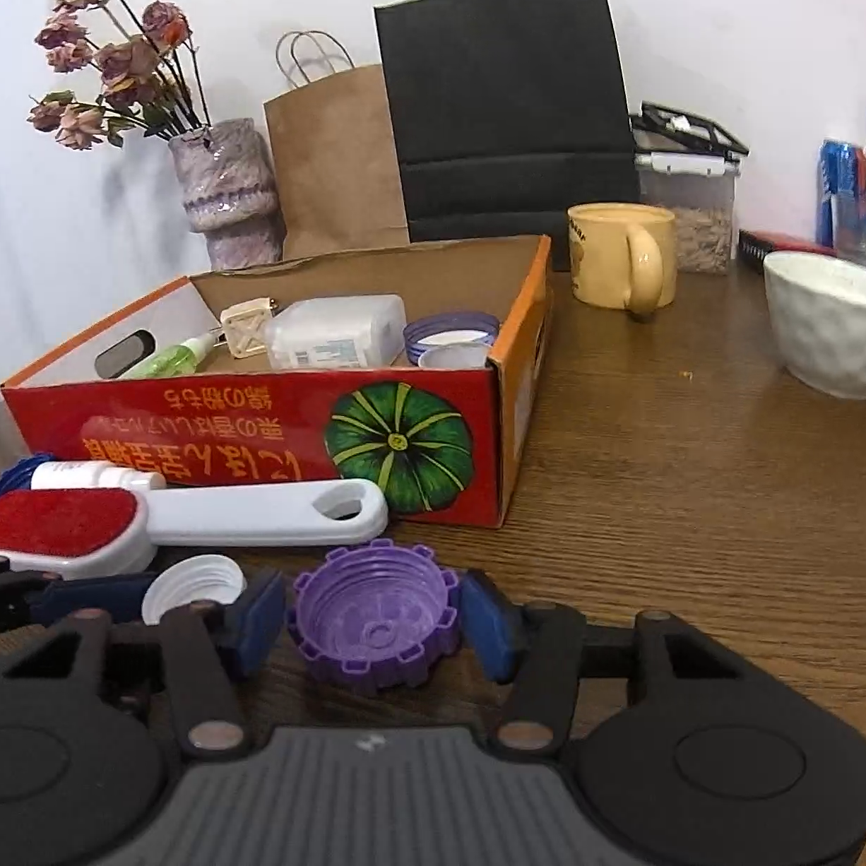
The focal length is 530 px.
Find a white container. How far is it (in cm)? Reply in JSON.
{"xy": [346, 331], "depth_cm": 33.5}
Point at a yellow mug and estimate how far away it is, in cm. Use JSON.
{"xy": [621, 246], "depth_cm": 35.4}
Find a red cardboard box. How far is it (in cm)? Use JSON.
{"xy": [441, 436], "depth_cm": 18.7}
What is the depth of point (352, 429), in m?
0.200
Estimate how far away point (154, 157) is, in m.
0.761
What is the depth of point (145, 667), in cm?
8.6
